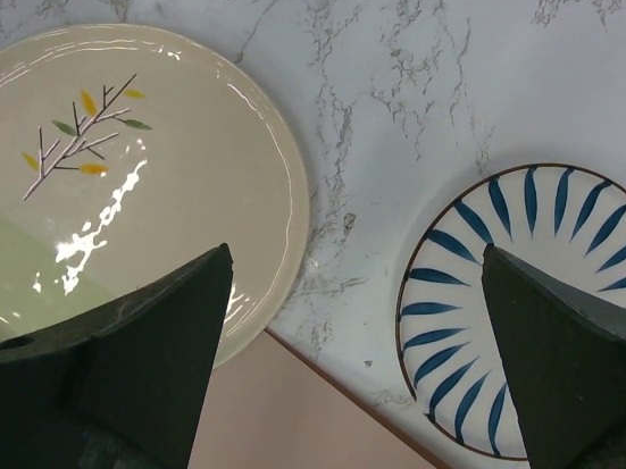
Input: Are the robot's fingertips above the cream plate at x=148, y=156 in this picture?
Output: no
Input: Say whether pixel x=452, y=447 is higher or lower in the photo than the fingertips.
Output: lower
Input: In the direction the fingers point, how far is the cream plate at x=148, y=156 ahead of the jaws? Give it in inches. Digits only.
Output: 4.3
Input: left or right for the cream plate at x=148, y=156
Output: left
